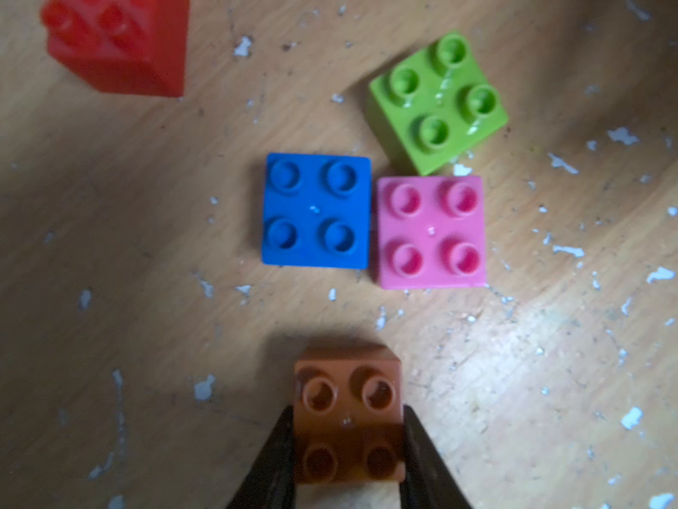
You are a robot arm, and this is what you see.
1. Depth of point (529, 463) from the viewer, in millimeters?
Depth: 100 millimeters.
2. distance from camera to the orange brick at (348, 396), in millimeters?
Somewhere near 80 millimeters.
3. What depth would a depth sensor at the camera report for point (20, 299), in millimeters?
About 102 millimeters from the camera.
